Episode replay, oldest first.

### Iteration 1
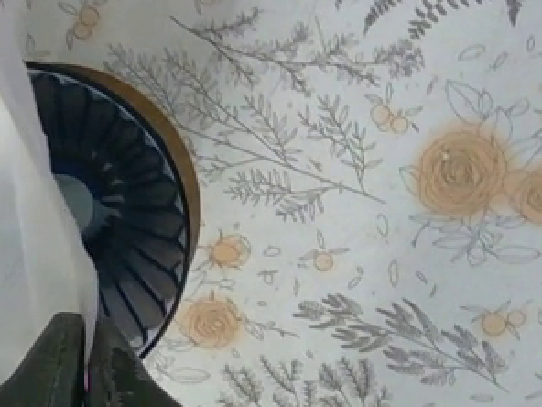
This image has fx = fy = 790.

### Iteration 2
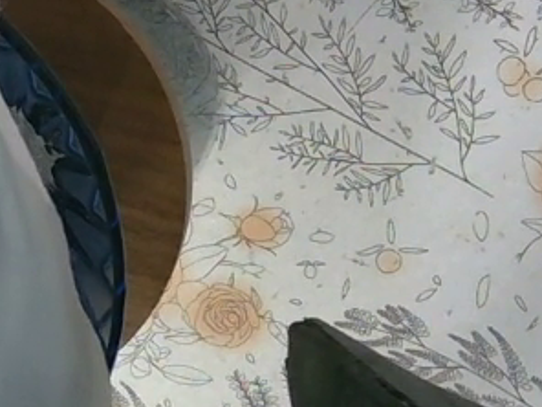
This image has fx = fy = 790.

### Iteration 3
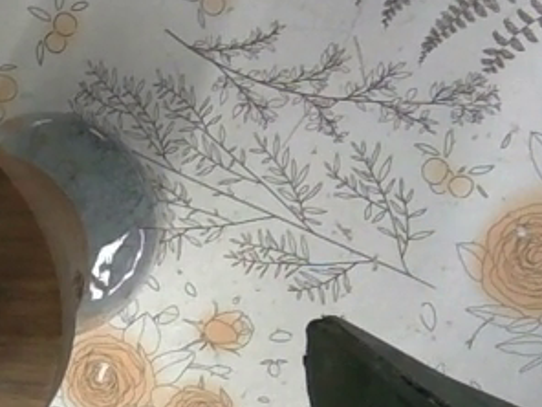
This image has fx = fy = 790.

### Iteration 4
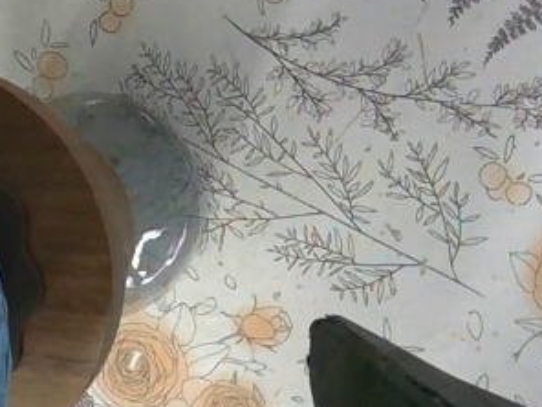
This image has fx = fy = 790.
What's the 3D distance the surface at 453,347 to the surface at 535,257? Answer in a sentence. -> The real-world distance between the surface at 453,347 and the surface at 535,257 is approximately 43 mm.
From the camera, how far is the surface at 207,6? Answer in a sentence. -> The surface at 207,6 lies at roughly 304 mm from the camera.
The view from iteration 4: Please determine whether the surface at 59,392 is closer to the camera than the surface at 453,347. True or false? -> true
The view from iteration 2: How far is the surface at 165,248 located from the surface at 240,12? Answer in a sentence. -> The real-world distance between the surface at 165,248 and the surface at 240,12 is approximately 148 mm.
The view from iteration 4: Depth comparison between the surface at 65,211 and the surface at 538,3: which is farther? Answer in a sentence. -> Seen from the camera, of the surface at 65,211 and the surface at 538,3 the further one is the surface at 538,3.
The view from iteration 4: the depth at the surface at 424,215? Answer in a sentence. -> The surface at 424,215 lies at roughly 307 mm from the camera.
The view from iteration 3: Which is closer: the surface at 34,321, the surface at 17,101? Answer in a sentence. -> The surface at 34,321 and the surface at 17,101 differ in depth, and the closer of them is the surface at 34,321.
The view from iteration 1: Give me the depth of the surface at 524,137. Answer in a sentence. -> From the look of it, the surface at 524,137 is 414 mm from the camera.
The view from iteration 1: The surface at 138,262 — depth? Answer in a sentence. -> The range from the camera to the surface at 138,262 is 259 mm.
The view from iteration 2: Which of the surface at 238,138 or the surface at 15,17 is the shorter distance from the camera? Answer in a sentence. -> In the depth comparison of the surface at 238,138 and the surface at 15,17, the closer one is the surface at 15,17.
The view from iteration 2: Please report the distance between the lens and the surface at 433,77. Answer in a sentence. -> From where the picture was taken, the surface at 433,77 is about 293 mm away.
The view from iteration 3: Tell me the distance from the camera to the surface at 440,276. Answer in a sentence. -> Relative to the camera, the surface at 440,276 sits at a depth of 314 mm.
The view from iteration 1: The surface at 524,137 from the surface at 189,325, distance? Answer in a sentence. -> The 3D distance between the surface at 524,137 and the surface at 189,325 comes to 186 mm.
